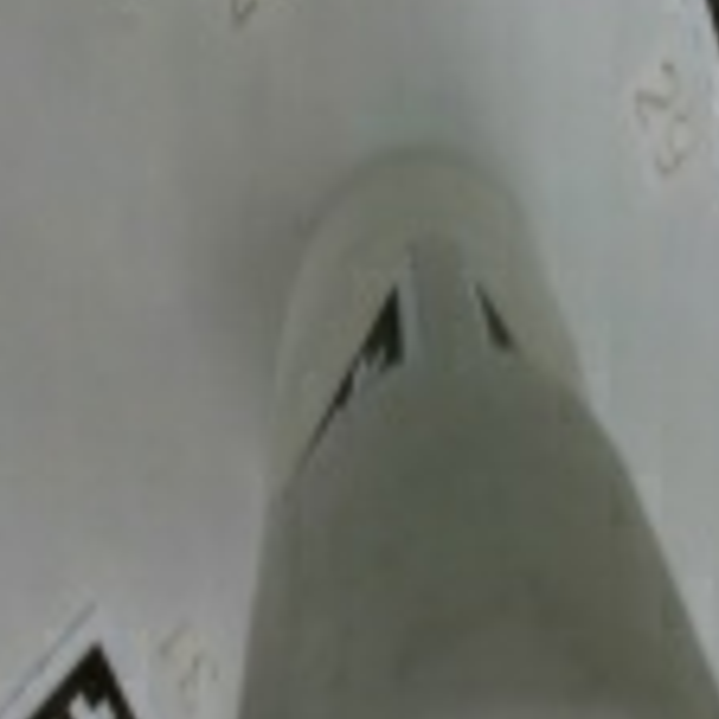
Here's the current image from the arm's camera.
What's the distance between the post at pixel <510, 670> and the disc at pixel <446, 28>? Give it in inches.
3.7
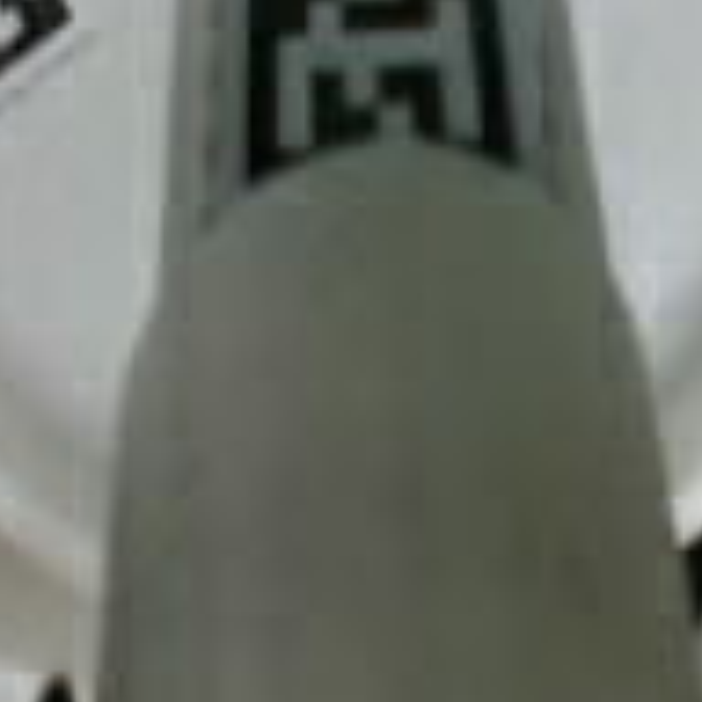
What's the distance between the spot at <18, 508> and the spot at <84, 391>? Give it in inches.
0.6
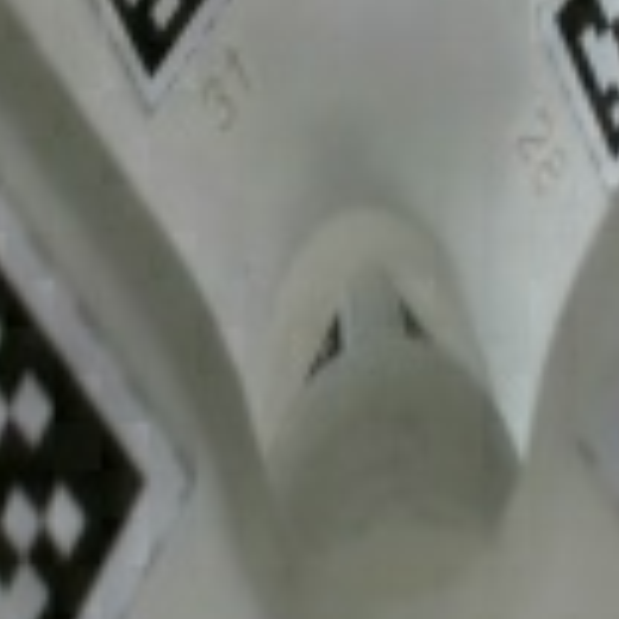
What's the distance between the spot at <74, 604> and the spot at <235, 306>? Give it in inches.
4.8
